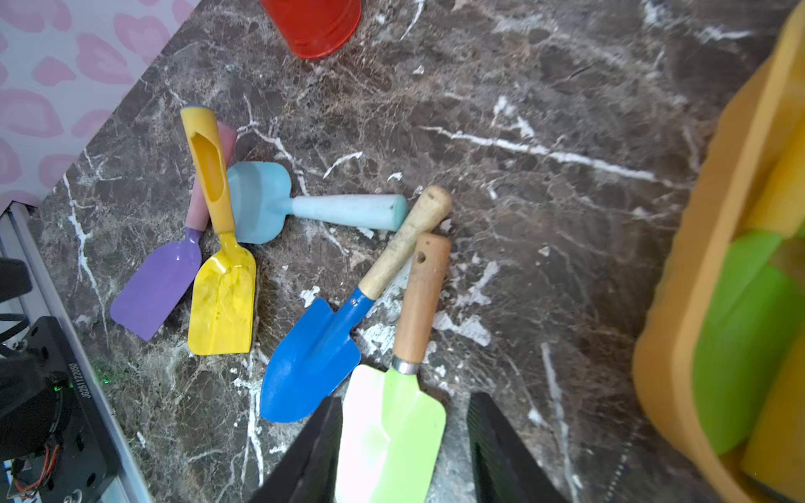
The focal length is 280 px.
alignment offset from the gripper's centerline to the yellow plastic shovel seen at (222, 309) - Left: 6.4 inches, down: 2.8 inches
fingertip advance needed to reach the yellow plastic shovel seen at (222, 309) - 5.7 inches
